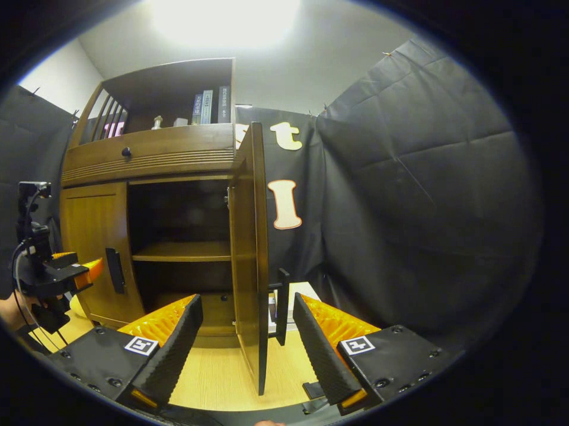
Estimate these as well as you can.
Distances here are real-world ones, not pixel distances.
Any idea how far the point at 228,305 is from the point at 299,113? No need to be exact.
A straight line from the point at 228,305 to the point at 299,113 would be 1531 millimetres long.
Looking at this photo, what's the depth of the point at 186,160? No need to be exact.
As far as I can tell, the point at 186,160 is 393 millimetres from the camera.
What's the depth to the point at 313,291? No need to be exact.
The estimated depth of the point at 313,291 from the camera is 722 millimetres.
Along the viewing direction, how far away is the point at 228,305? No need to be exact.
The distance from the camera to the point at 228,305 is 652 millimetres.
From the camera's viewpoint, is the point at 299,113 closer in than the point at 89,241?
No
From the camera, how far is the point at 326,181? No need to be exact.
The picture puts the point at 326,181 at a depth of 1170 millimetres.
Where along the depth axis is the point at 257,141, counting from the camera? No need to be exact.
From the lens, the point at 257,141 is about 163 millimetres away.
